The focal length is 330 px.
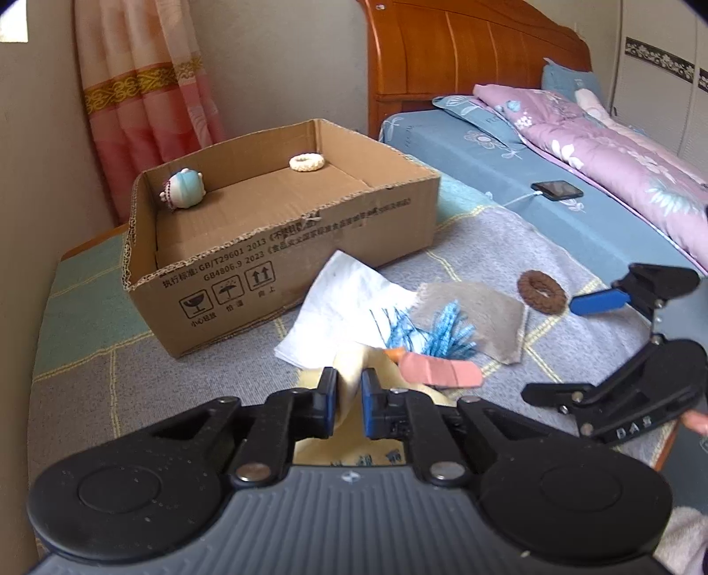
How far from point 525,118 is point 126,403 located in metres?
1.156

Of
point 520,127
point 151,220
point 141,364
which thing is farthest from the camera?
point 520,127

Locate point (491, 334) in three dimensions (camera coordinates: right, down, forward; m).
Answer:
(0.097, 0.026, 0.211)

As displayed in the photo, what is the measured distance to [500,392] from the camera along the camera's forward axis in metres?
0.200

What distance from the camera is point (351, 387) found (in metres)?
0.137

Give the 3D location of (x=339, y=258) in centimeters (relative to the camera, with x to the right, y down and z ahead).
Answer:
(-0.8, -2.8, 24.4)

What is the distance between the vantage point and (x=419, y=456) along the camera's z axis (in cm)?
6.2

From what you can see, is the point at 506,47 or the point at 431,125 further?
the point at 506,47

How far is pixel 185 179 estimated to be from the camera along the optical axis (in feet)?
1.083

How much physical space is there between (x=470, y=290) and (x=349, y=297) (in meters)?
0.092

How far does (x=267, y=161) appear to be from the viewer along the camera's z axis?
0.407m

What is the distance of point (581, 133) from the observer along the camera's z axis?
29.42 inches

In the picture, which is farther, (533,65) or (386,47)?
(533,65)

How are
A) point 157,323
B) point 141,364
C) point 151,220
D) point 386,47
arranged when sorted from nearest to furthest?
point 157,323 < point 141,364 < point 151,220 < point 386,47

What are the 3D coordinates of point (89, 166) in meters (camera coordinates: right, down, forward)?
(-0.572, -0.288, 0.510)

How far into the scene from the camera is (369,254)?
0.264 meters

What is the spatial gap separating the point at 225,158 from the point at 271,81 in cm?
86.0

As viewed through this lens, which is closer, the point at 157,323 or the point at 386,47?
the point at 157,323

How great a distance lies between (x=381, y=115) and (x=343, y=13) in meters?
0.458

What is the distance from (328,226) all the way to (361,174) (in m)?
0.172

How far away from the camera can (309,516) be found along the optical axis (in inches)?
1.83

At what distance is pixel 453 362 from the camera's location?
211 mm

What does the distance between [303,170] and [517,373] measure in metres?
0.344
